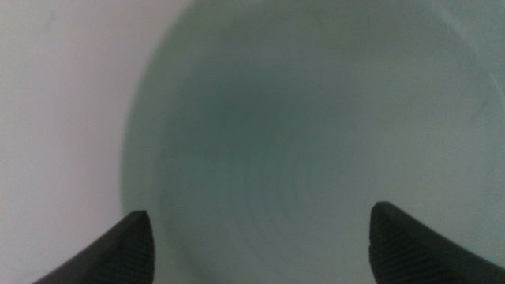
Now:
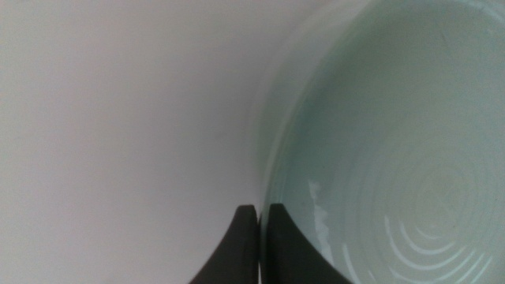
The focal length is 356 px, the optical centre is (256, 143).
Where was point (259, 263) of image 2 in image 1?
on the gripper
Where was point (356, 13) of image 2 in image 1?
out of view
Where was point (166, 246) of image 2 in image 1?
out of view
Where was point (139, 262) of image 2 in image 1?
out of view
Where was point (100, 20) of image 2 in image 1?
out of view
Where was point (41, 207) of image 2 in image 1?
out of view
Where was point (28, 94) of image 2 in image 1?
out of view
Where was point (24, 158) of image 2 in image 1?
out of view
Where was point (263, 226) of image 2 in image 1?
on the gripper
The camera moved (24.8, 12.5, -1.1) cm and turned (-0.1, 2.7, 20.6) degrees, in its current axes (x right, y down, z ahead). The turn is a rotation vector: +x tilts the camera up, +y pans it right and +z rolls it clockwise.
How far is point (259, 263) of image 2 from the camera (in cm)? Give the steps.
Same point in image 1: it moves with the camera, so can't triangulate
Estimated depth: about 10.9 cm
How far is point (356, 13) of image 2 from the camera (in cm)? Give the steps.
Same point in image 1: out of view, so can't triangulate
Estimated depth: about 22.7 cm
